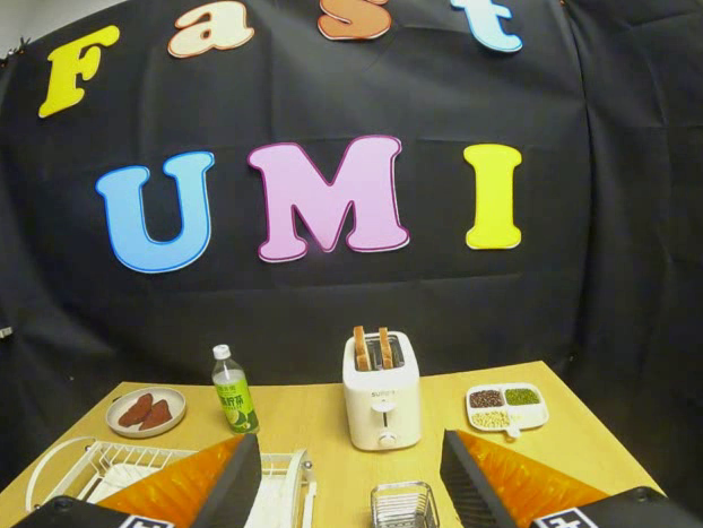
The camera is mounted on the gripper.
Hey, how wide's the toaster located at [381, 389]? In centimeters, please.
Best guess: 11.7 cm.
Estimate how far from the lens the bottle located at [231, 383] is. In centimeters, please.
Close to 61.0 cm.
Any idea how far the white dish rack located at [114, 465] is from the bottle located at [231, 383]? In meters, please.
Straight line: 0.304 m.
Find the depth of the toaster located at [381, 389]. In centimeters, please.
I'd estimate 54.3 cm.
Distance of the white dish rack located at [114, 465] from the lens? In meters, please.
The white dish rack located at [114, 465] sits about 0.503 m away.
